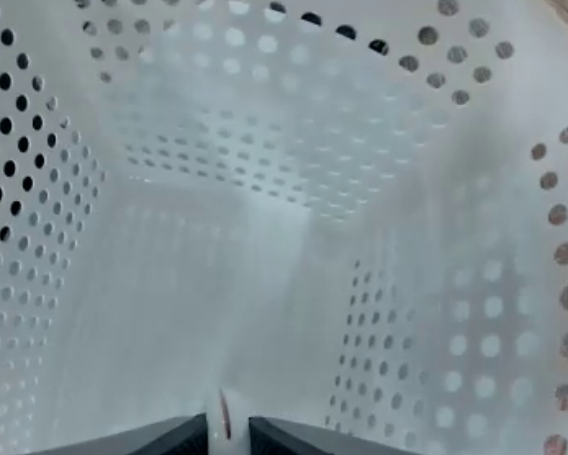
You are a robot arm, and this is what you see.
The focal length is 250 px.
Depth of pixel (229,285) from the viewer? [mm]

188 mm

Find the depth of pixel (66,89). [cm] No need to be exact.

11 cm

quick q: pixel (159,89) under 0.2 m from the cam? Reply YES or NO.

YES

